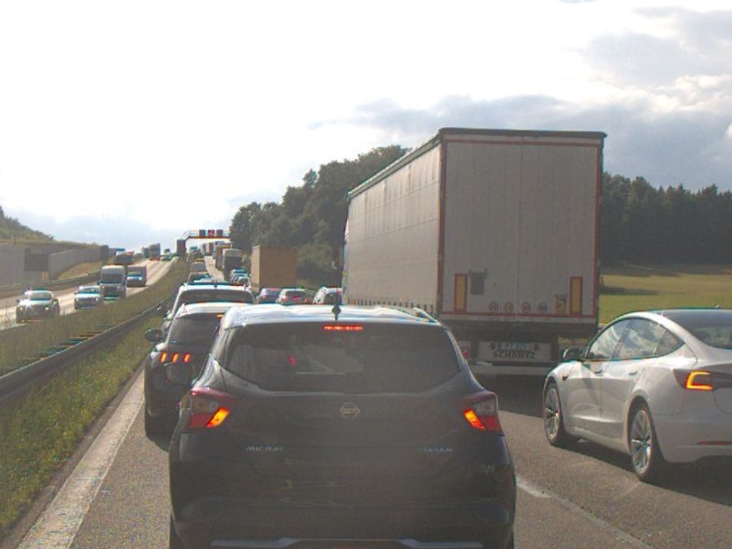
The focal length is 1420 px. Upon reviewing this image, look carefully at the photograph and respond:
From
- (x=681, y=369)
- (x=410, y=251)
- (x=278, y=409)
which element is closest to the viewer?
(x=278, y=409)

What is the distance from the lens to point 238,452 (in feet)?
22.5

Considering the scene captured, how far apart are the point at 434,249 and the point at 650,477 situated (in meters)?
10.8

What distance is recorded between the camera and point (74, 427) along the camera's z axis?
14814 mm

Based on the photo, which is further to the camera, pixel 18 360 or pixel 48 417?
pixel 18 360

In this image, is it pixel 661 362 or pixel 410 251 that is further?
pixel 410 251

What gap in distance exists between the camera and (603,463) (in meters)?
13.6

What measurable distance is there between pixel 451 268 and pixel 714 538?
1303 centimetres

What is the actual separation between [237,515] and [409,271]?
1934 cm

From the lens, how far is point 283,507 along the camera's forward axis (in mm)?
6672

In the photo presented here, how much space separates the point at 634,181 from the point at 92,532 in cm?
1497

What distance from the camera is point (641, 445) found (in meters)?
12.7

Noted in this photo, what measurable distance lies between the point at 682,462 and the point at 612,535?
274cm

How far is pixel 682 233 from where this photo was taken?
22389 millimetres

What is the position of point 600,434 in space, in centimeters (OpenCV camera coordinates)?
(227, 149, 1409)

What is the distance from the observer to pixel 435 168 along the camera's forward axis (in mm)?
22840

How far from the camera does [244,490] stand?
21.7 feet

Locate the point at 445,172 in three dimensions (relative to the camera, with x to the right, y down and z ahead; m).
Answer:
(1.21, -1.49, 21.97)

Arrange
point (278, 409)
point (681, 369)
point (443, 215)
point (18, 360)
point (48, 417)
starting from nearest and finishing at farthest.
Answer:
point (278, 409), point (681, 369), point (48, 417), point (18, 360), point (443, 215)

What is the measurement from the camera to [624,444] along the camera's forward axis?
1341 cm

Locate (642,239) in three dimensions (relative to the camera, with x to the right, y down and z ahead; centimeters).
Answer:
(427, -51, 2254)

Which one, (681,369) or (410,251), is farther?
(410,251)

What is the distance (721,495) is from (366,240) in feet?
69.8
